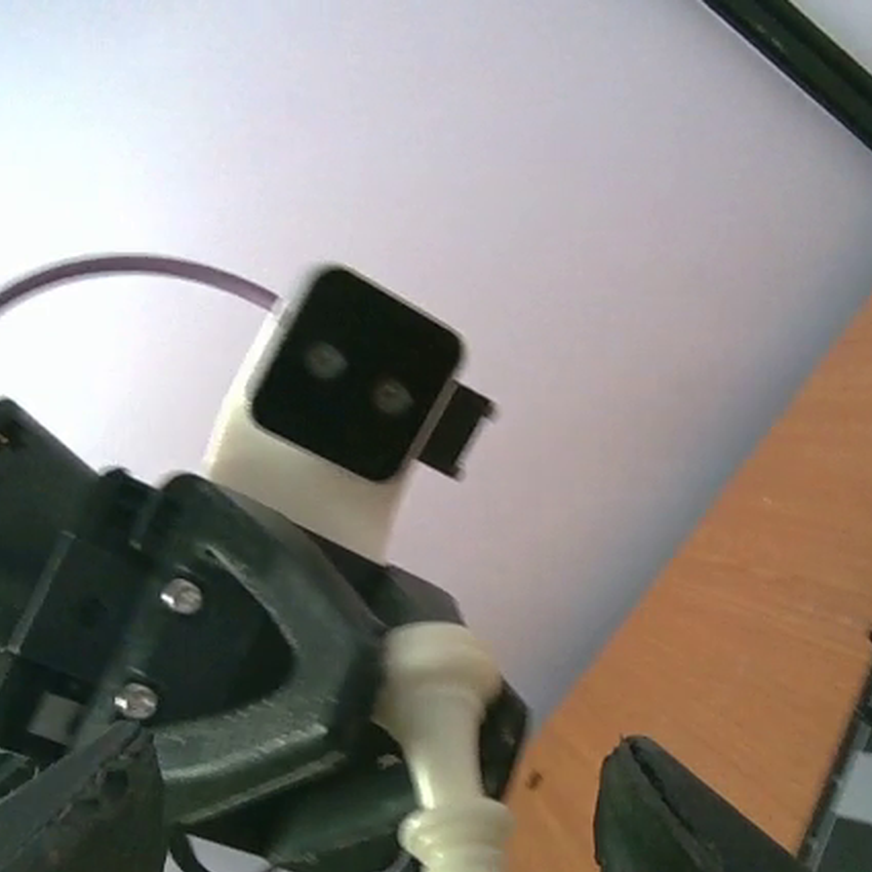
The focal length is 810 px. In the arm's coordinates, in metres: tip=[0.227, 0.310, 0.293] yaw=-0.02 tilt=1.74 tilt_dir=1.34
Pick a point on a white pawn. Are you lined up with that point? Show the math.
White pawn: pixel (444, 678)
Where the gripper would land, going straight down: (432, 793)
Offset right in the picture ~ 0.009 m
Offset up in the picture ~ 0.009 m
Picture right, in the arm's axes = (cos(yaw), sin(yaw)) = (cos(-0.02), sin(-0.02)) = (1.000, -0.020)
Picture up, in the arm's axes = (-sin(yaw), cos(yaw)) = (0.020, 1.000)
Move = offset right * picture right + offset up * picture up = 0.009 * (1.000, -0.020) + 0.009 * (0.020, 1.000) = (0.009, 0.009) m
Target = tip + move = (0.227, 0.310) + (0.009, 0.009) = (0.236, 0.319) m
Distance to move = sqrt(0.009**2 + 0.009**2) = 0.013 m
Lined up (within 0.02 m)? 0.013 < 0.02, so yes
